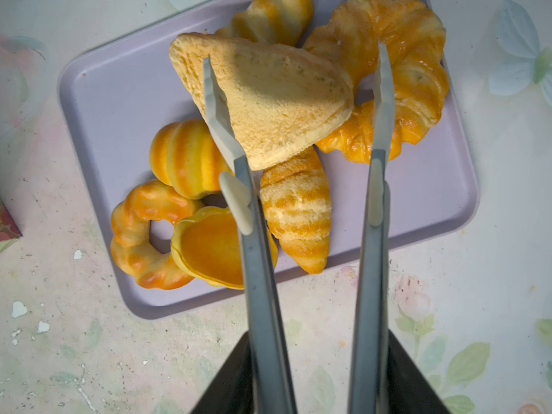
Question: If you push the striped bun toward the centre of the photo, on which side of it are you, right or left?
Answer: left

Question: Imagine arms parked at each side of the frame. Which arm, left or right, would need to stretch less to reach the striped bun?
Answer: left

